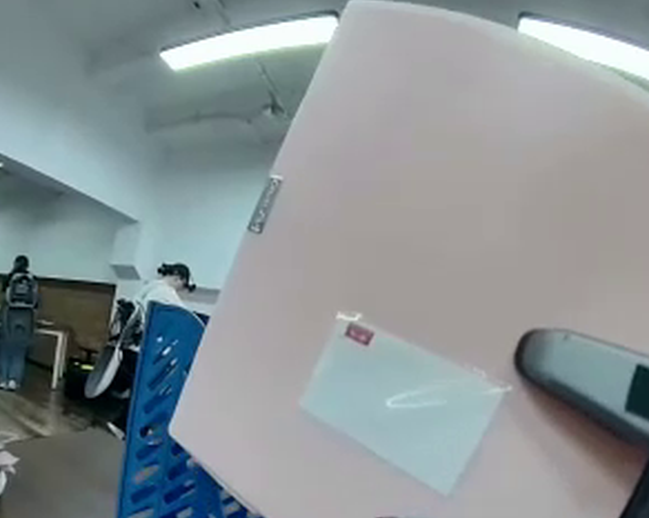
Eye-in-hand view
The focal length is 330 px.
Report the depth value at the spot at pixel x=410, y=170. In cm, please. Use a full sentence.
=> The distance from the camera to the spot at pixel x=410, y=170 is 20 centimeters.
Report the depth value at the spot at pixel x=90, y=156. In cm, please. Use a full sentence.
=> The distance from the camera to the spot at pixel x=90, y=156 is 267 centimeters.
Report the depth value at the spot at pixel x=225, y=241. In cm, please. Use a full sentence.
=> The distance from the camera to the spot at pixel x=225, y=241 is 316 centimeters.
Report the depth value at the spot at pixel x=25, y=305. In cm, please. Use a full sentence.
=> The distance from the camera to the spot at pixel x=25, y=305 is 256 centimeters.
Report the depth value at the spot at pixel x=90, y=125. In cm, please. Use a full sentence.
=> The distance from the camera to the spot at pixel x=90, y=125 is 265 centimeters.
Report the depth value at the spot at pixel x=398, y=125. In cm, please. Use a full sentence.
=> The distance from the camera to the spot at pixel x=398, y=125 is 21 centimeters.
